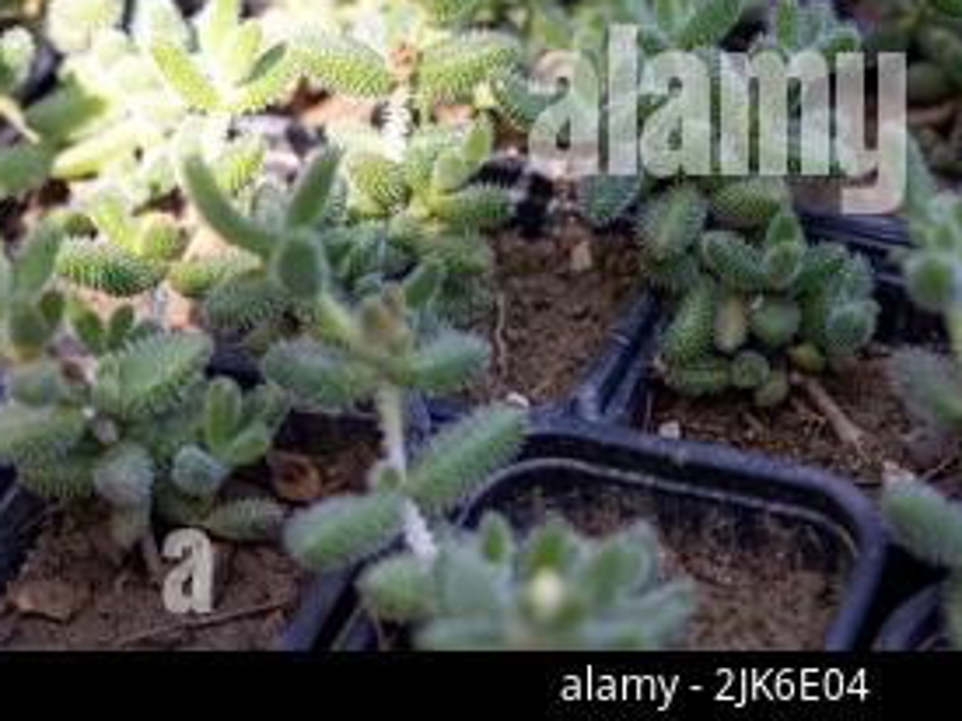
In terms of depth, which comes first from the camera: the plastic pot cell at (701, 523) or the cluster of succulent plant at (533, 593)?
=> The cluster of succulent plant
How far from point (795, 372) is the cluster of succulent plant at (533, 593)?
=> About 11.0 centimetres
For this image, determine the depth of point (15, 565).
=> About 44.0 centimetres
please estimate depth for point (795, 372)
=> About 46.8 centimetres
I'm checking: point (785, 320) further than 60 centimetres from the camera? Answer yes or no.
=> No
